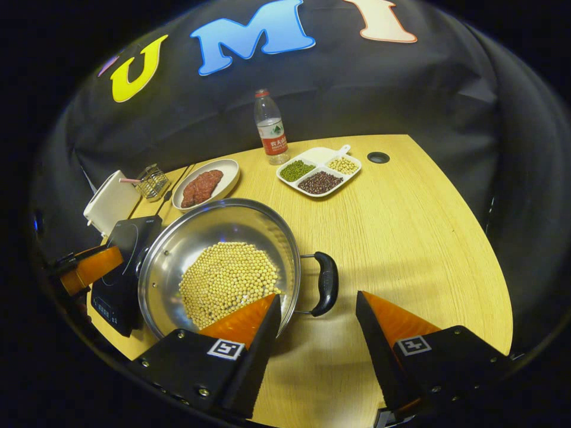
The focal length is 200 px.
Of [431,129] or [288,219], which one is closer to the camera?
[288,219]

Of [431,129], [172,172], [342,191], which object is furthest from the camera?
[172,172]

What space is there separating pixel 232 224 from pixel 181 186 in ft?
1.01

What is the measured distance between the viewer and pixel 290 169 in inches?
17.05

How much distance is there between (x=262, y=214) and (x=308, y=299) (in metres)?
0.15

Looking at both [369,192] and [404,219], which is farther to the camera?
[369,192]

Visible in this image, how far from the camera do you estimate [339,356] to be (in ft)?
0.52

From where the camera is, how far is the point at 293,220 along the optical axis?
337 millimetres

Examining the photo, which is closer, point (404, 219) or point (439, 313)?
point (439, 313)

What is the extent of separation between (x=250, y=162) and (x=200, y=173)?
0.529 feet

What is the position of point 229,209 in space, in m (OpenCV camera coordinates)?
(-0.093, -0.008, 0.305)

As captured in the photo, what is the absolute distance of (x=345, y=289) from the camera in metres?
0.22

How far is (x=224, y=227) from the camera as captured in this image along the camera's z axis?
1.046 feet

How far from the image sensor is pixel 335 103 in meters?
0.43

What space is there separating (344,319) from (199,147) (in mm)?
688

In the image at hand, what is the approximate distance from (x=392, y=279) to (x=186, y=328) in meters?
0.31

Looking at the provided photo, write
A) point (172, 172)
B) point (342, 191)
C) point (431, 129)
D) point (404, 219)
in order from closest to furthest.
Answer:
1. point (404, 219)
2. point (342, 191)
3. point (431, 129)
4. point (172, 172)

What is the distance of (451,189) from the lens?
278 mm

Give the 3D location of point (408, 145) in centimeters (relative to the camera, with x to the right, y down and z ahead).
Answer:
(33.2, -22.3, 41.9)

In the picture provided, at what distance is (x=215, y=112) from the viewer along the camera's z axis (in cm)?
48.7

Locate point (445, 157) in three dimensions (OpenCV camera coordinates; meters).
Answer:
(0.512, -0.221, 0.435)

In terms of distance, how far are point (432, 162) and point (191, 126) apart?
28.41 inches

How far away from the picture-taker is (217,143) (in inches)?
22.95
